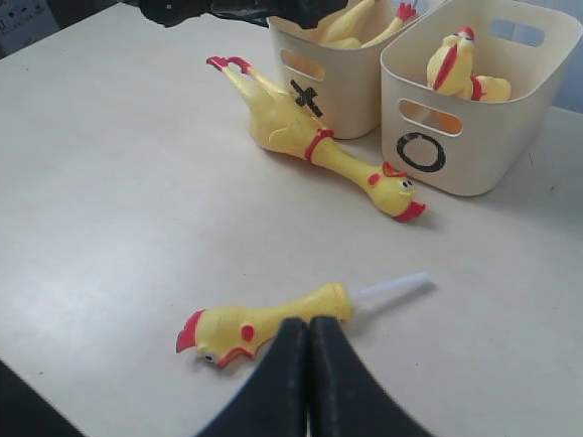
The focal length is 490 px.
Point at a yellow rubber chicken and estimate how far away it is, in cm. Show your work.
Location: (282, 128)
Edge pixels: (240, 94), (413, 216)
Span in the image = sqrt((413 - 240)^2 + (216 - 94)^2) = 212 px
True span: about 27.6 cm
Depth = focal length * true span / span in the image = 490 * 27.6 / 212 = 63.8 cm
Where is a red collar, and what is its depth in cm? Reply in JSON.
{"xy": [322, 133], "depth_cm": 62.5}
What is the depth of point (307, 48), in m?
0.61
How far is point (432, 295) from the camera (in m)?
0.52
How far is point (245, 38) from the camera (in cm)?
93.6
